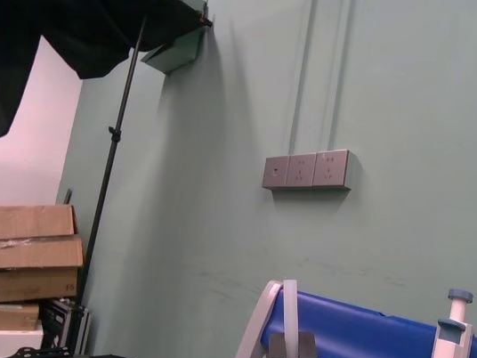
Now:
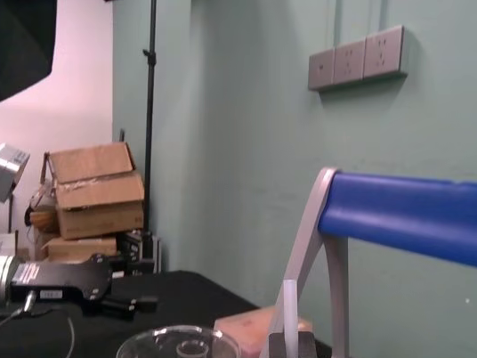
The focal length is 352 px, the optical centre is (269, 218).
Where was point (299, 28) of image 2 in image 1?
[259, 132]
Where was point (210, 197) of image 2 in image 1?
[153, 273]
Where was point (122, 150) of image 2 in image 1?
[66, 213]
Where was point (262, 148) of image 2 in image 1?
[212, 233]
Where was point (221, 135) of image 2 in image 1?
[173, 214]
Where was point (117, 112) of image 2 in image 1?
[68, 172]
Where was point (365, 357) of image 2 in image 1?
out of view
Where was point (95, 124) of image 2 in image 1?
[41, 180]
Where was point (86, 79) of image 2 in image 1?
[42, 136]
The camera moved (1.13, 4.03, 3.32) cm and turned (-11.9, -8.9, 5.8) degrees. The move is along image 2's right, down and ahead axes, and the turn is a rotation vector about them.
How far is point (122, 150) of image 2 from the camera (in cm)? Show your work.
In image 1: (66, 213)
Lens distortion: small
Corrected for the turn = (66, 213) rotated by (11.9, 8.9, -5.8) degrees = (127, 159)
Disparity in y = 159 - 150 = 9 px, too small to triangulate
Depth ≈ 178.9 cm
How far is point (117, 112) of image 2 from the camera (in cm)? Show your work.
In image 1: (68, 172)
Lens distortion: small
Corrected for the turn = (68, 172) rotated by (11.9, 8.9, -5.8) degrees = (121, 119)
Disparity in y = 119 - 112 = 7 px, too small to triangulate
Depth ≈ 240.1 cm
